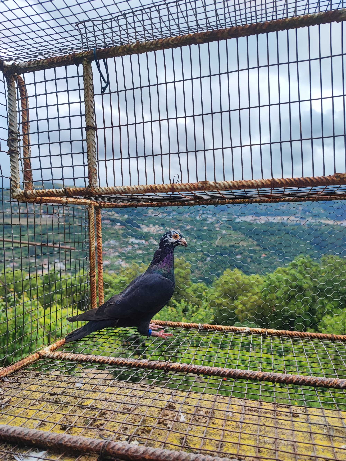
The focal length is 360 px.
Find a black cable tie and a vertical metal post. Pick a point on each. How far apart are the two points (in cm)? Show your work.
Black cable tie: pixel (100, 73), depth: about 93.3 cm
Vertical metal post: pixel (89, 123), depth: about 93.2 cm
Offset in the image plane: about 13.3 cm
Depth offset = 93.3 - 93.2 = 0.1 cm
Distance = sqrt(offset in the image plane^2 + depth offset^2) = sqrt(13.3^2 + 0.1^2) = 13.3 cm
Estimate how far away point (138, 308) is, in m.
1.069
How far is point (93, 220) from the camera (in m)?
1.271
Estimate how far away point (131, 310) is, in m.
1.073
